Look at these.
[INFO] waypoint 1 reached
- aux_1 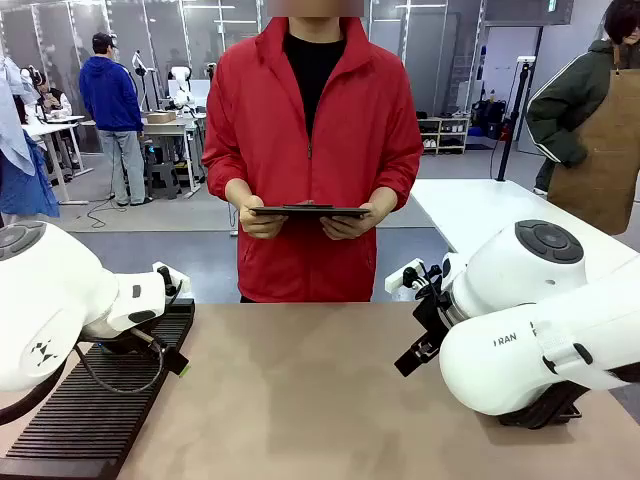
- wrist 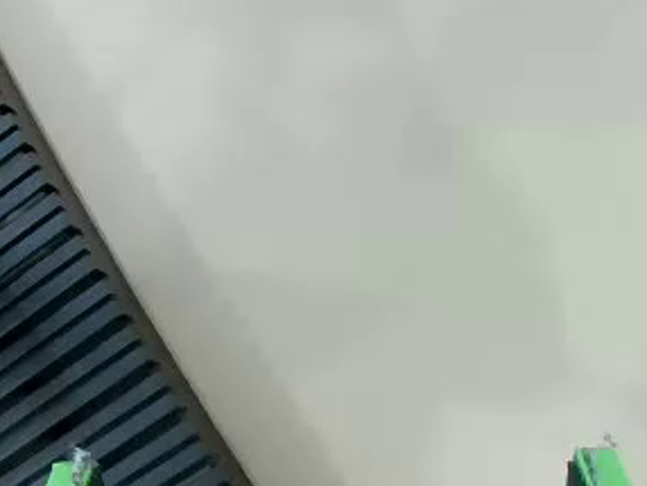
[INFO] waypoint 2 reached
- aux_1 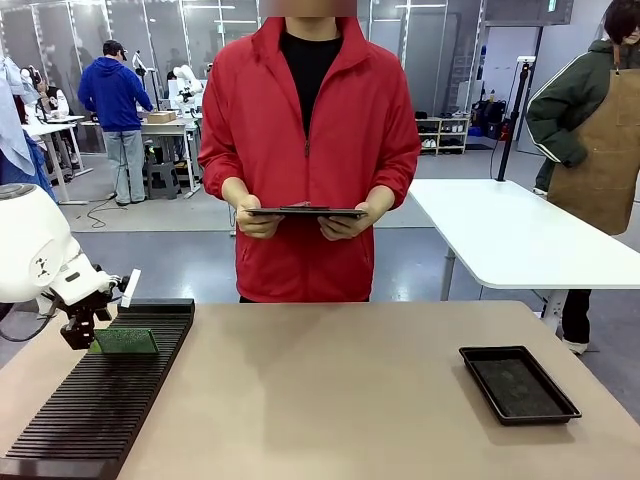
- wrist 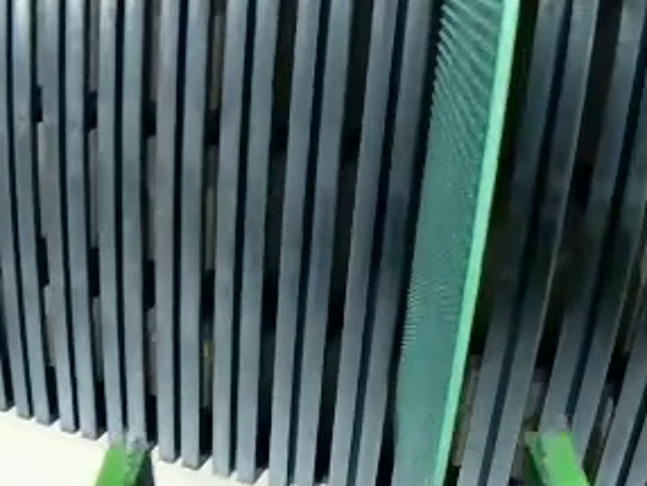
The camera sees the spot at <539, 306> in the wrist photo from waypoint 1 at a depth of 240 millimetres.
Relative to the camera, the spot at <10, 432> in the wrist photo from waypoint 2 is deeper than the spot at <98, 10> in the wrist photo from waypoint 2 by 81 millimetres.
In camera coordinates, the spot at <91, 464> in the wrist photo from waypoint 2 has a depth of 250 millimetres.
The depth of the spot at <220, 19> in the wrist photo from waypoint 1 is 263 millimetres.
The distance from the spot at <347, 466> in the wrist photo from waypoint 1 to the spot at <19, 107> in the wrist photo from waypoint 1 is 159 millimetres.
